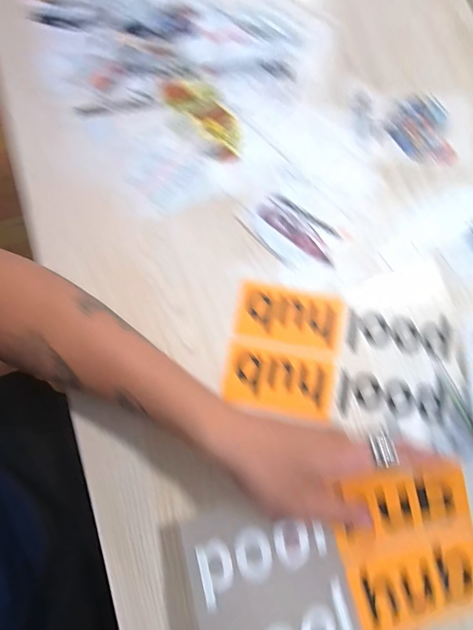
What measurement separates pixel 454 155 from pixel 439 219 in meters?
0.073

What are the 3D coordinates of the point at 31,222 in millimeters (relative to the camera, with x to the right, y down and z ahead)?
(-202, -91, 345)

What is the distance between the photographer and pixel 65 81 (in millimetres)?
365

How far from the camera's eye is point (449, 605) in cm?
25.6

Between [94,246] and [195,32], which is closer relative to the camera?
[94,246]

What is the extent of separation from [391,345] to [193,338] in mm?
183

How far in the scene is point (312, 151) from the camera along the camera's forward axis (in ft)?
1.175

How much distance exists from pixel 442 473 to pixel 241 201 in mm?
280

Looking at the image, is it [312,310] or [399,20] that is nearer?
[312,310]

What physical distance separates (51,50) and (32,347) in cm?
32.9

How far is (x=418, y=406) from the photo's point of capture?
1.038ft

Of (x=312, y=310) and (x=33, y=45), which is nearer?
(x=312, y=310)

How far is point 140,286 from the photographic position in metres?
0.333

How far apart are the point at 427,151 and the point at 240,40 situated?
230 mm

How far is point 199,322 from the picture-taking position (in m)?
0.327

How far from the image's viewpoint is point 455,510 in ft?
0.826

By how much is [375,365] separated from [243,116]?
0.920 ft

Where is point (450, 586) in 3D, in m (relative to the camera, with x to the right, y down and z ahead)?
(0.156, 0.198, 0.256)

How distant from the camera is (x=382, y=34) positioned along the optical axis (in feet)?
1.229

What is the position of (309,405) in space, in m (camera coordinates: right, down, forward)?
(0.065, 0.081, 0.312)

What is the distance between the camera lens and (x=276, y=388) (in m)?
0.315
